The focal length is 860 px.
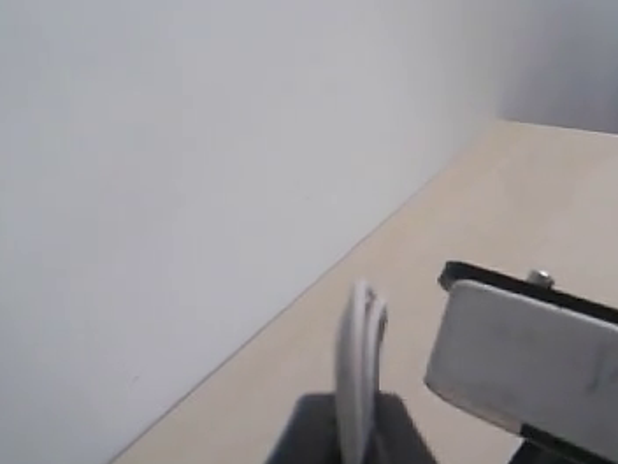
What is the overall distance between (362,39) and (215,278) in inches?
9.68

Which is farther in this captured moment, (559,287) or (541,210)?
(541,210)

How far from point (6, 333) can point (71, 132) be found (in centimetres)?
13.0

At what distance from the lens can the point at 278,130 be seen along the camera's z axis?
2.262ft

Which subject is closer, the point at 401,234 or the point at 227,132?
the point at 227,132

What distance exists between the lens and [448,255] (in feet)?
2.522

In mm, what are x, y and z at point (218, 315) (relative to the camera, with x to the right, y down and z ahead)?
(-71, 66, 687)

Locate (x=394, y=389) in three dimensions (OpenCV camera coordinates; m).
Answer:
(0.063, 0.116, 0.634)

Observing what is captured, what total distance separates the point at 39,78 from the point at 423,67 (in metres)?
0.416

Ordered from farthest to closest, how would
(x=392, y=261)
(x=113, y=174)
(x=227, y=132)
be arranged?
(x=392, y=261)
(x=227, y=132)
(x=113, y=174)

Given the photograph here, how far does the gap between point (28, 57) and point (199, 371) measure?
11.19 inches

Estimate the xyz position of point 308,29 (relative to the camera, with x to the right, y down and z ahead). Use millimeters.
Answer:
(-1, -162, 688)

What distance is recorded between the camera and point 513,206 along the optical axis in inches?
32.27

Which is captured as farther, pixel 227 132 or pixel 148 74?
pixel 227 132

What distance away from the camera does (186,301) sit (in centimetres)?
65.8

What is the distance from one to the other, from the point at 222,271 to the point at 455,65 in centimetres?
35.1

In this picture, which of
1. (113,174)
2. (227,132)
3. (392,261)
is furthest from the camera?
(392,261)

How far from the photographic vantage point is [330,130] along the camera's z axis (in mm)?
742

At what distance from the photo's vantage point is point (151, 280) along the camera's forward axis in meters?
0.625

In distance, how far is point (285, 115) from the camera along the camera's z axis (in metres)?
0.693

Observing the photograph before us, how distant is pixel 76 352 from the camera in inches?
23.20

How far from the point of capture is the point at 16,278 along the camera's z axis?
21.29 inches

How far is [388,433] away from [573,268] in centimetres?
65.1
